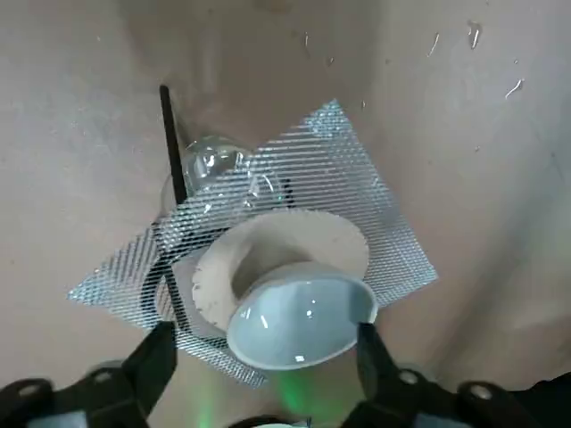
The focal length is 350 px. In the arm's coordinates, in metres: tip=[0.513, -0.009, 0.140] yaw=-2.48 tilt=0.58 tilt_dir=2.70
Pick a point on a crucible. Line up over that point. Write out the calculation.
Crucible: at (299, 321)
Spot straight below the gripper: (268, 331)
Offset right in the picture ≈ 0.012 m
Offset up in the picture ≈ 0.011 m
Picture right, in the arm's axes = (cos(yaw), sin(yaw)) = (cos(-2.48), sin(-2.48)) = (-0.789, -0.614)
Picture up, in the arm's axes = (-sin(yaw), cos(yaw)) = (0.614, -0.789)
Move = offset right × picture right + offset up × picture up = 0.012 × (-0.789, -0.614) + 0.011 × (0.614, -0.789) = (-0.003, -0.016) m
New position = tip + move = (0.513, -0.009) + (-0.003, -0.016) = (0.510, -0.025) m
Distance to move = √((-0.003)² + (-0.016)²) = 0.016 m
Lined up to begin with (within 0.02 m)? 0.016 < 0.02, so yes
